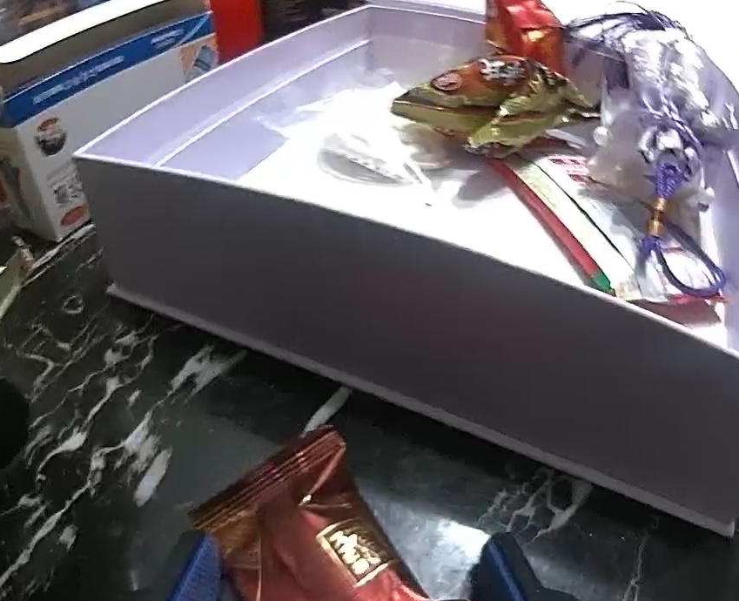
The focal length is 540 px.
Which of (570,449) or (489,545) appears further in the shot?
(570,449)

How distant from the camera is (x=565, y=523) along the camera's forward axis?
12.5cm

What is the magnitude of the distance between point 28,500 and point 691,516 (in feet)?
0.62

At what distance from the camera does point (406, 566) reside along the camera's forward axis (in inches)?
4.38

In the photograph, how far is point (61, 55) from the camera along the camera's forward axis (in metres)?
0.17

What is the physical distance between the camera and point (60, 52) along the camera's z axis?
17.4cm

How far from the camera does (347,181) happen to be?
23.4 centimetres

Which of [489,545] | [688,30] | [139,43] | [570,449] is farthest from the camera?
[688,30]

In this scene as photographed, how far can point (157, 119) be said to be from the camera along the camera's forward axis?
0.576 ft

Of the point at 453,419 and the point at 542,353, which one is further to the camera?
the point at 453,419

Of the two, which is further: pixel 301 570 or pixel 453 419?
pixel 453 419

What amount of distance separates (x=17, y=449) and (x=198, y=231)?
0.08m

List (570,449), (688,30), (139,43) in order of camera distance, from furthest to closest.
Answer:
(688,30) > (139,43) > (570,449)

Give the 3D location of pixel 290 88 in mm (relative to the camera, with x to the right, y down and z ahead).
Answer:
(-37, -105, 248)

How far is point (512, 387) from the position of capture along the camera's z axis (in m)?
0.13

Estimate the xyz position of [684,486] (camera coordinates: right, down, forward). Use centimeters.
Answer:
(8.5, 4.6, 11.9)

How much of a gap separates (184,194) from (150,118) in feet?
0.19

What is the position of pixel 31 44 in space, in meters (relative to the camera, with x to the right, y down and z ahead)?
(-0.127, -0.107, 0.163)

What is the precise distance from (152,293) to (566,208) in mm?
162

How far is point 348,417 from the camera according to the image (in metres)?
0.15

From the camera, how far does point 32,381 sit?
0.503 ft

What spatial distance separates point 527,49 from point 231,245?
0.17 meters

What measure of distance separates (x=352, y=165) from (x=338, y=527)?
0.17 m
